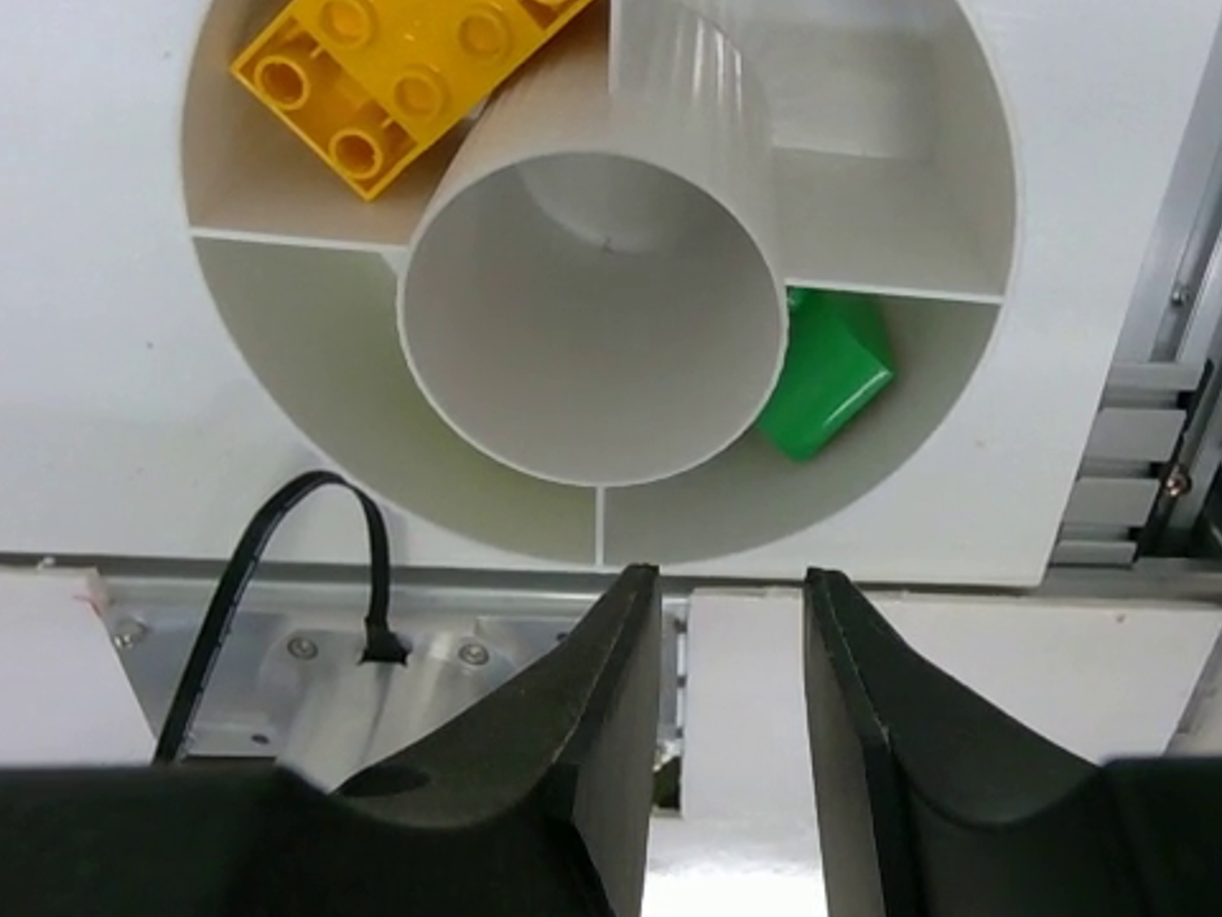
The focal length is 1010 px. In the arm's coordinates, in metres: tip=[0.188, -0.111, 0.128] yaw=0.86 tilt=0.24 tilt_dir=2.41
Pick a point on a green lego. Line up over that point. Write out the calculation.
Green lego: at (828, 375)
Where the gripper would land: (730, 462)
Offset right in the picture ≈ 0.022 m
Offset up in the picture ≈ -0.012 m (measured parallel to the ground, though from here the point appears above the landing spot)
Picture right, in the arm's axes = (cos(yaw), sin(yaw)) = (cos(0.86), sin(0.86)) = (0.652, 0.758)
Picture up, in the arm's axes = (-sin(yaw), cos(yaw)) = (-0.758, 0.652)
Move = offset right · picture right + offset up · picture up = 0.022 · (0.652, 0.758) + (-0.012) · (-0.758, 0.652) = (0.023, 0.009) m
Goal = tip + move = (0.188, -0.111) + (0.023, 0.009) = (0.211, -0.102) m
Distance to move = √(0.023² + 0.009²) = 0.025 m
Lined up already (within 0.02 m)? 0.025 ≥ 0.02, so no
